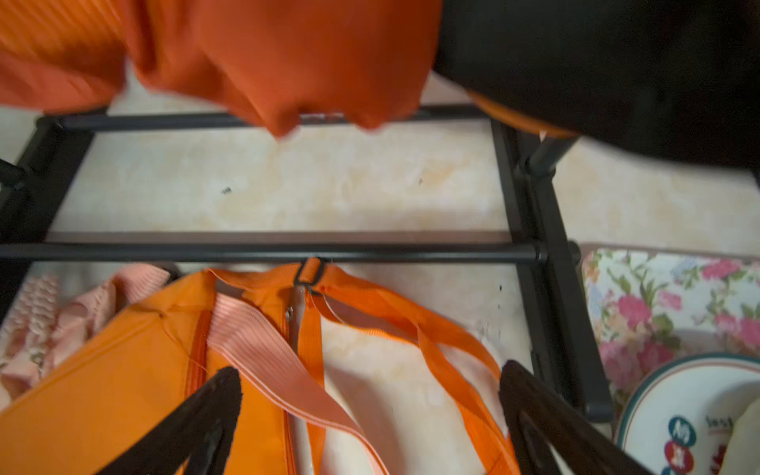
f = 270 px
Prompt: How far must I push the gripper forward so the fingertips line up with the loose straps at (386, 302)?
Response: Close to 4.7 in.

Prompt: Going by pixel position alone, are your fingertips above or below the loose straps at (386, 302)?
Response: In the photo, the fingertips are below the loose straps at (386, 302).

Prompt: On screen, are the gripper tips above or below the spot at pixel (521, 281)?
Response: In the image, the gripper tips are below the spot at pixel (521, 281).

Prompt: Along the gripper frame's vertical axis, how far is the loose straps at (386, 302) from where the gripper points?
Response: Shift 2.8 in down.

